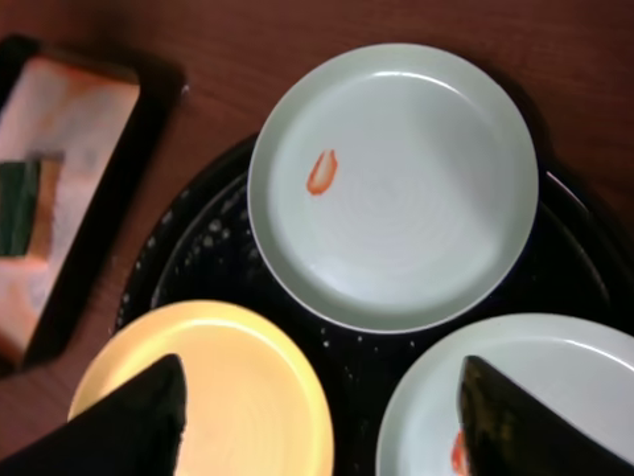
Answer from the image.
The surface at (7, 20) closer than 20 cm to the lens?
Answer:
No
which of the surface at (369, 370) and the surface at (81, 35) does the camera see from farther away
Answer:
surface at (81, 35)
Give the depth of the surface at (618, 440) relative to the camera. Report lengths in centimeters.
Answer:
23.3
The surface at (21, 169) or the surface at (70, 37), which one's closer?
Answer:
surface at (21, 169)
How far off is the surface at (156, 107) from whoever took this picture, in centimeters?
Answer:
36.0
